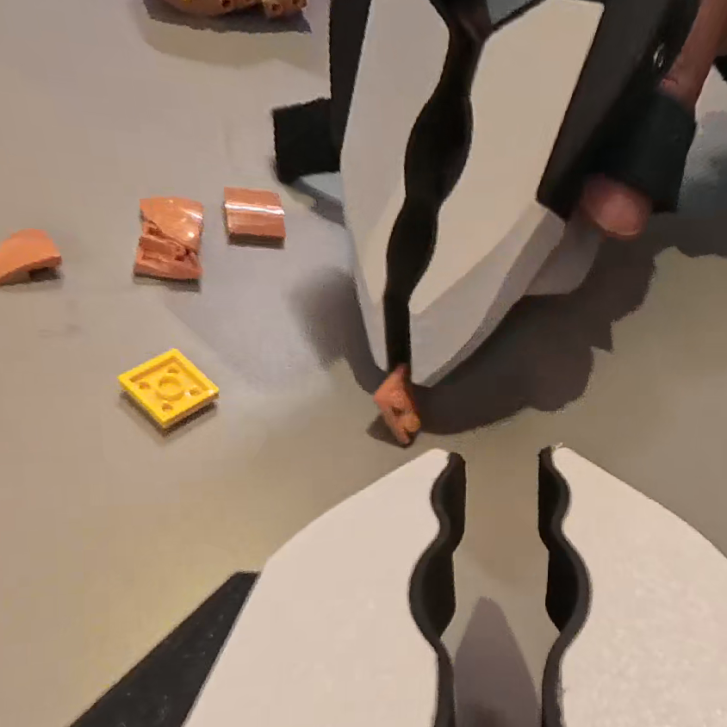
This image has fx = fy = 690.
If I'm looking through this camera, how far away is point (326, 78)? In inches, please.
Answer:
Around 11.5 inches.
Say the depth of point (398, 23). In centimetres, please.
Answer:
Approximately 19.3 centimetres.
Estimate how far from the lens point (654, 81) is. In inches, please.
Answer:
Point (654, 81) sits about 6.2 inches away.
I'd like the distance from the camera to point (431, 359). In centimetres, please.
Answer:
Somewhere near 18.3 centimetres.
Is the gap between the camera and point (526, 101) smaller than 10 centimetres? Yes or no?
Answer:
No.
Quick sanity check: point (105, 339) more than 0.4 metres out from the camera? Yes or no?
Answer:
No.
